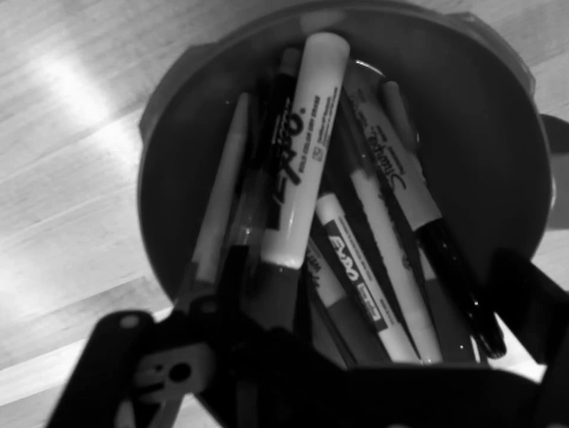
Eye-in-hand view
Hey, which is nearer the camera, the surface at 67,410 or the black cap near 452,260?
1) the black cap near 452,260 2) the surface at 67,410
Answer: 2
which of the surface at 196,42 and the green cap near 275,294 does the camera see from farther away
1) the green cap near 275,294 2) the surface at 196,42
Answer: 2
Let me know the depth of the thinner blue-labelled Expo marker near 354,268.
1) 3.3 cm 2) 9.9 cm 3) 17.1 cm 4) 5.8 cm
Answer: 3
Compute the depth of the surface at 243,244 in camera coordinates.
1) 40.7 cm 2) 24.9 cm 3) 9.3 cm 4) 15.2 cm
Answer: 4
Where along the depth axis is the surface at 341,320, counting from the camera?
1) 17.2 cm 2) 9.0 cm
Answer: 1
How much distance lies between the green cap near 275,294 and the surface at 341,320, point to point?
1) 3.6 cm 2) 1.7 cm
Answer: 1
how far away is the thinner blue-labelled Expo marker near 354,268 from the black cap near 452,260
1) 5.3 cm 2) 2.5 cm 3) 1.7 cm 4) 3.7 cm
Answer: 4
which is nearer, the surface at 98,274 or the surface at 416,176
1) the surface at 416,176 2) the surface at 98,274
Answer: 1
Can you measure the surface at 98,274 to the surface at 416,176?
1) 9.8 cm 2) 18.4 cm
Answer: 2
